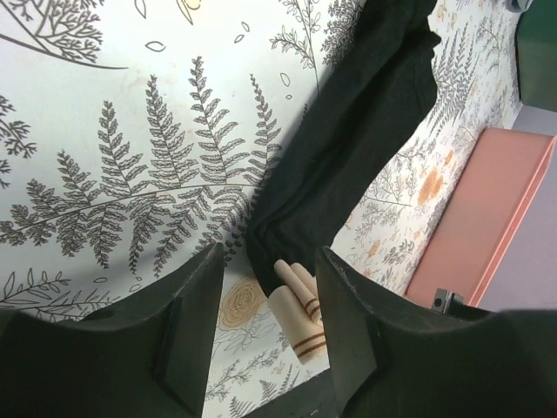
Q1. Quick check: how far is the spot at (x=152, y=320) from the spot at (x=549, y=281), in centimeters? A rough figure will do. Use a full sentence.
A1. The actual distance between the spot at (x=152, y=320) and the spot at (x=549, y=281) is close to 80 centimeters.

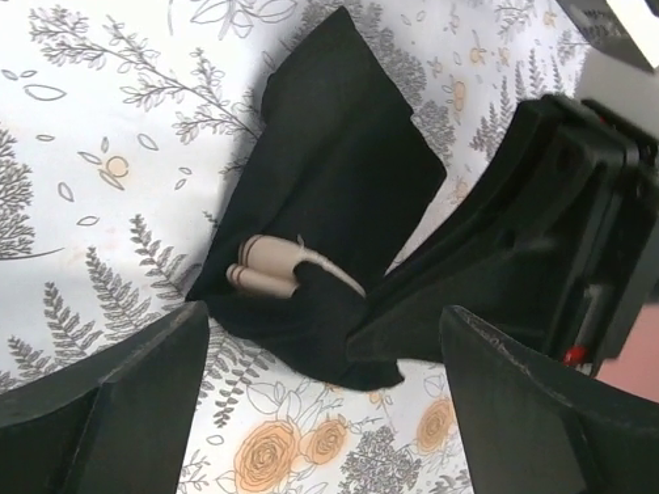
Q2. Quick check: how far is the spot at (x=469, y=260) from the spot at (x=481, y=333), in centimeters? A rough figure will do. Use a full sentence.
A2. The actual distance between the spot at (x=469, y=260) and the spot at (x=481, y=333) is close to 8 centimeters.

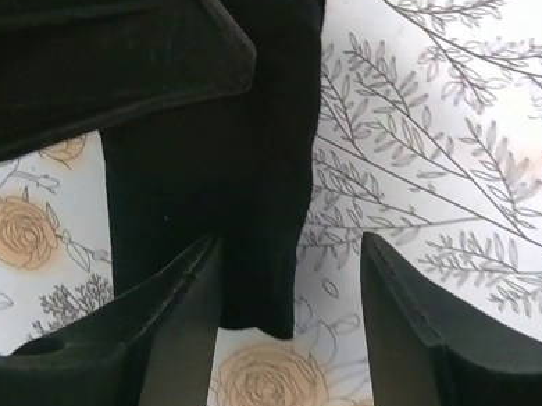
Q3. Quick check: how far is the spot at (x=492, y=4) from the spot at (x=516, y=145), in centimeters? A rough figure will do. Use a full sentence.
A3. The actual distance between the spot at (x=492, y=4) and the spot at (x=516, y=145) is close to 4 centimeters.

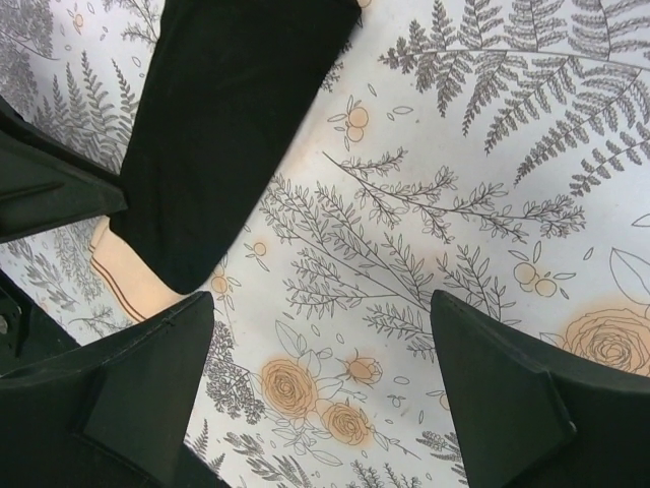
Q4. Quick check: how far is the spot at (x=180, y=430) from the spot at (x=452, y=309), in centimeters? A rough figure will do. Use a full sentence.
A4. The actual distance between the spot at (x=180, y=430) and the spot at (x=452, y=309) is close to 9 centimeters.

